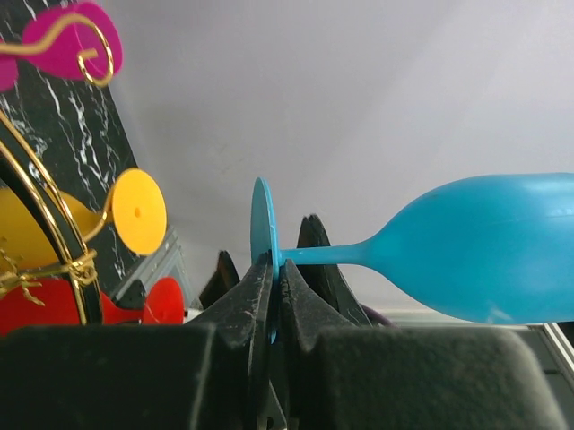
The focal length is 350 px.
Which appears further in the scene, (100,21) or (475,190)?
(100,21)

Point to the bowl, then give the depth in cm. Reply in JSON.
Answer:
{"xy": [484, 246], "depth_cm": 15.1}

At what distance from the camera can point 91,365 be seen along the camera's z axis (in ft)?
0.102

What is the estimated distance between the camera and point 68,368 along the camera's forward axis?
0.031 metres

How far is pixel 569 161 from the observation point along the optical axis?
65.8cm

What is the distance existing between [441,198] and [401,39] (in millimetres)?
528

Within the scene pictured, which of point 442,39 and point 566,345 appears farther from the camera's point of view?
point 566,345

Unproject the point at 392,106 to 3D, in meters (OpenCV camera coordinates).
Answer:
(0.207, -0.206, 0.648)

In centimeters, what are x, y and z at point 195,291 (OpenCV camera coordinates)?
(-24.6, 21.4, 101.0)

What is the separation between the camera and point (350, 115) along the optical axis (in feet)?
2.197

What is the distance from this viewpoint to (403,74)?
0.617 metres

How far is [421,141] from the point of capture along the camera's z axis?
0.675 m

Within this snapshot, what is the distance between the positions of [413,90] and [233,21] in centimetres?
34.6

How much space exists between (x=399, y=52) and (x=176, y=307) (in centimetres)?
54.5

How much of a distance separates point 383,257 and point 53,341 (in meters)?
0.154

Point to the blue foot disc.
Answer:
(262, 225)

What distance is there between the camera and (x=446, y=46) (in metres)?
0.584

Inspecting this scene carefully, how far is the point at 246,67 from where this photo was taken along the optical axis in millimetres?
658

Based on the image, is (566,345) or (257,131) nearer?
(257,131)
